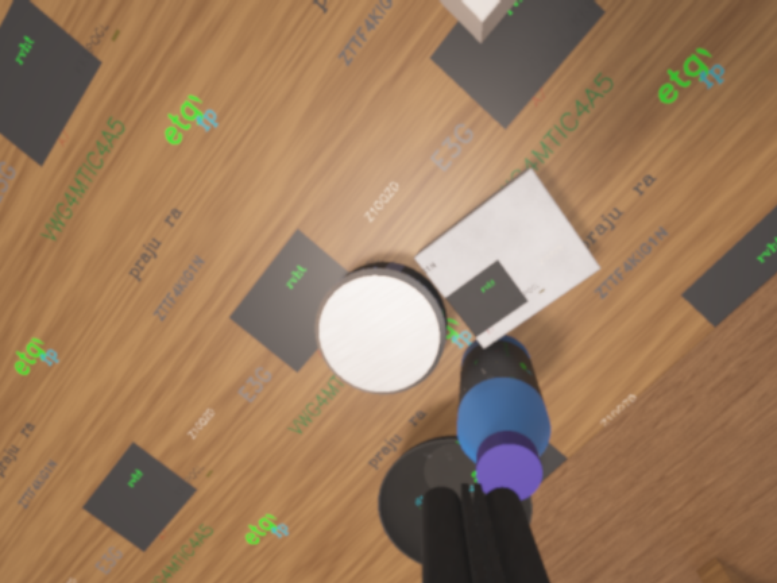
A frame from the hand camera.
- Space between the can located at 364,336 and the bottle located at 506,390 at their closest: 16 millimetres
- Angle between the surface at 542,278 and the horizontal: 0 deg
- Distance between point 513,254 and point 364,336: 106 millimetres
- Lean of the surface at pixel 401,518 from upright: 28 deg
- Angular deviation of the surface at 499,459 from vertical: 90 deg
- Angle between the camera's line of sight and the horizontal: 74 deg
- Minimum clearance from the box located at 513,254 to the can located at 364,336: 6 millimetres
